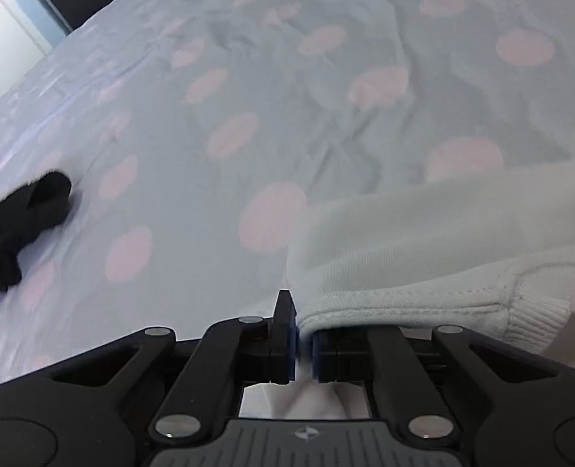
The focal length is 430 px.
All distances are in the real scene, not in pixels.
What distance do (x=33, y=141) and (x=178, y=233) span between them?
58.6 centimetres

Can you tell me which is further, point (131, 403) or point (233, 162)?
point (233, 162)

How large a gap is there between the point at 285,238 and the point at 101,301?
0.214m

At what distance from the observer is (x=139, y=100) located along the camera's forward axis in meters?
0.637

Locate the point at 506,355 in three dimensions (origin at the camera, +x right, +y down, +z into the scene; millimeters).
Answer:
(47, 27, 82)

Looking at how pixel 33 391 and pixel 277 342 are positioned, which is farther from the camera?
pixel 277 342

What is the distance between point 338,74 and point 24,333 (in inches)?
19.41

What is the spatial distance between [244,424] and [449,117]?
0.363 meters

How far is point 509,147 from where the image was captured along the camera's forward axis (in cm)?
31.7

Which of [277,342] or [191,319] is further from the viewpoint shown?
[191,319]

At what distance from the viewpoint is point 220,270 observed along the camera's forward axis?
1.228 ft

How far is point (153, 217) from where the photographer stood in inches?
17.97

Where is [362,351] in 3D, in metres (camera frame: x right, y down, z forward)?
(0.018, 0.029, 0.099)

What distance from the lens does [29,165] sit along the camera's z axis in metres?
0.718

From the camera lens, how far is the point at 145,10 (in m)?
0.927

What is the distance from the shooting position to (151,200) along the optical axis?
47.4cm

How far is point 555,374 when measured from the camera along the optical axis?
0.069 metres

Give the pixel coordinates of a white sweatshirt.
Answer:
(506,229)
